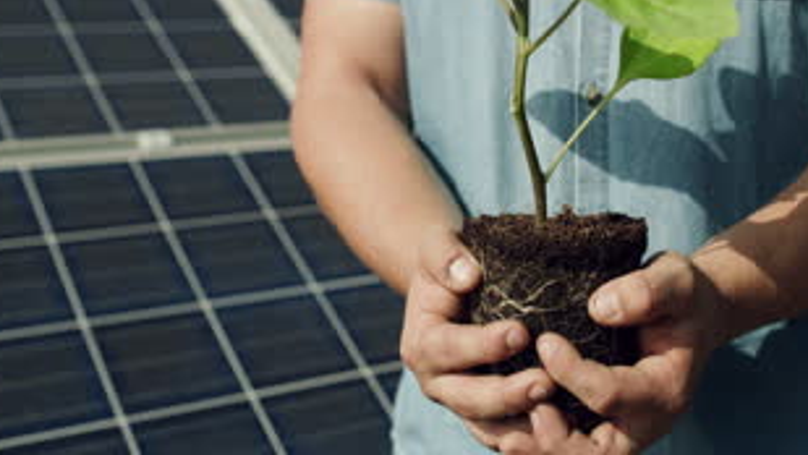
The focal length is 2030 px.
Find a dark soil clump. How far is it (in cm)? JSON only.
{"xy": [555, 283], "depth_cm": 111.9}
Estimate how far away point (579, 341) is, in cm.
112.0
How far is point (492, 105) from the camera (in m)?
1.401
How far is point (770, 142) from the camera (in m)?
1.356
